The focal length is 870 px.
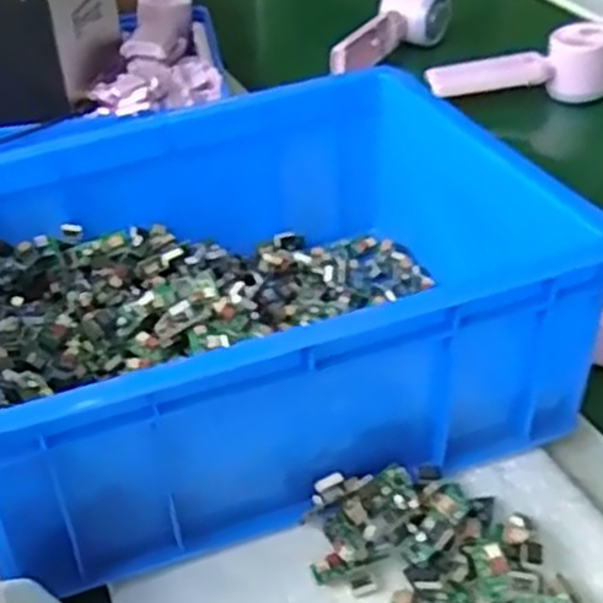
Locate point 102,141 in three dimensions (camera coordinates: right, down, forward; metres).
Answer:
(-0.128, -0.102, 0.554)

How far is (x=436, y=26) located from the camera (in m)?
0.942

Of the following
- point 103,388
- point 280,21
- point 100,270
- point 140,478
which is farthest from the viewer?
point 280,21

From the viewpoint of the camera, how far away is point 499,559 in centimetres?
41.7

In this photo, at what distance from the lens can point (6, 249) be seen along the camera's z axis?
545 mm

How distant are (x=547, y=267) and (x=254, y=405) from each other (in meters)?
0.150

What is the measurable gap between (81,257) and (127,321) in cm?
8.0

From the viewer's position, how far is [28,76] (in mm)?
752

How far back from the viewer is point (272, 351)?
378 millimetres

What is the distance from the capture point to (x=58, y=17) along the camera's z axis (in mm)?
714

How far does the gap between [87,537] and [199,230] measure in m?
0.265

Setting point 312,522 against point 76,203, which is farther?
point 76,203

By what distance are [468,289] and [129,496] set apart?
188 millimetres

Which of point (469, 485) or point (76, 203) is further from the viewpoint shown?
point (76, 203)

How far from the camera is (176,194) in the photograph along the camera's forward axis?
1.943 feet

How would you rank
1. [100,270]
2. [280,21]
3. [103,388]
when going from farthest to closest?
[280,21], [100,270], [103,388]

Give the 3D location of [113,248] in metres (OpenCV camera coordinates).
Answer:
(-0.123, -0.034, 0.562)

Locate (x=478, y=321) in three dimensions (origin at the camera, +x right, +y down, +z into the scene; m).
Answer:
(0.083, 0.010, 0.424)

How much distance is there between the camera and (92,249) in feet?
1.841

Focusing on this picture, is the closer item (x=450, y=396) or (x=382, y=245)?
(x=450, y=396)

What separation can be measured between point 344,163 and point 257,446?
0.261 metres

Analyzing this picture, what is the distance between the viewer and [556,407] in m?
0.498

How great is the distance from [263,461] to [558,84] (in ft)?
1.854
